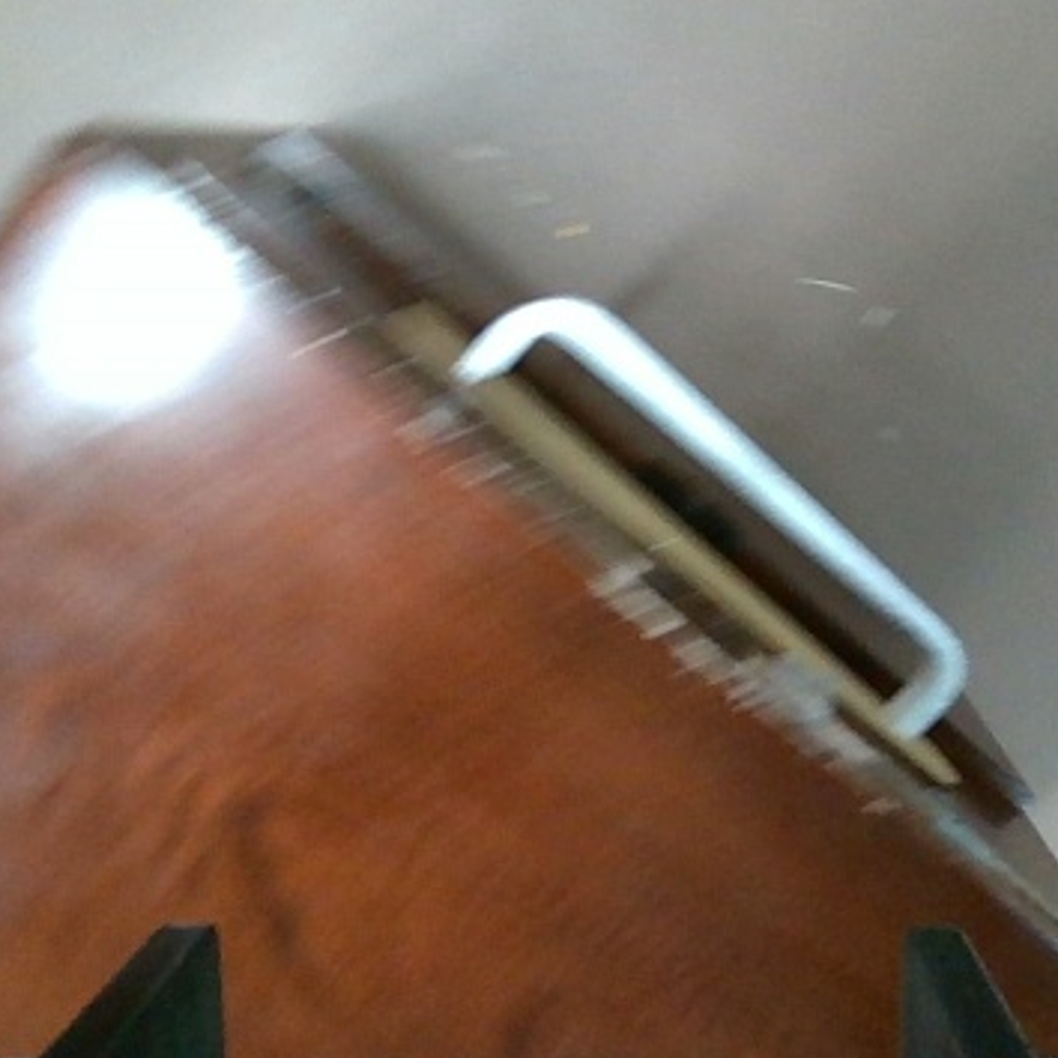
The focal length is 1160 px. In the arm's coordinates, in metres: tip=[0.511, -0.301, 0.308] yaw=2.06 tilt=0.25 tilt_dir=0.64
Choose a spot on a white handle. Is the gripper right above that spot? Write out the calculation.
White handle: pixel (590, 333)
Going straight down, the gripper lands at: (572, 645)
Error right in the picture ≈ 0.005 m
Error up in the picture ≈ 0.057 m
Picture right, in the arm's axes = (cos(yaw), sin(yaw)) = (cos(2.06), sin(2.06)) = (-0.470, 0.883)
Picture up, in the arm's axes = (-sin(yaw), cos(yaw)) = (-0.883, -0.470)
Move = error right · picture right + error up · picture up = 0.005 · (-0.470, 0.883) + 0.057 · (-0.883, -0.470) = (-0.053, -0.022) m
Goal = tip + move = (0.511, -0.301) + (-0.053, -0.022) = (0.458, -0.323) m
Distance to move = √((-0.053)² + (-0.022)²) = 0.057 m
Lined up (within 0.02 m)? 0.057 ≥ 0.02, so no
